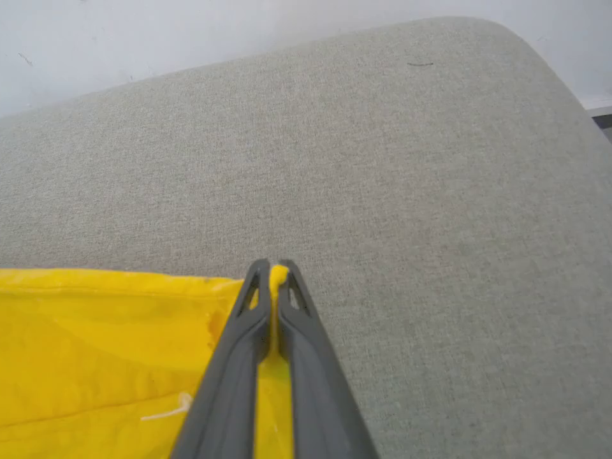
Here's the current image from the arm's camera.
Question: Compared with the spot at x=509, y=64, is the spot at x=528, y=187 closer to the camera?
Answer: Yes

Question: Compared with the spot at x=288, y=132, is the spot at x=361, y=283 closer to the camera?
Answer: Yes

Question: Compared with the spot at x=301, y=90, is the spot at x=357, y=361 closer to the camera?
Answer: Yes

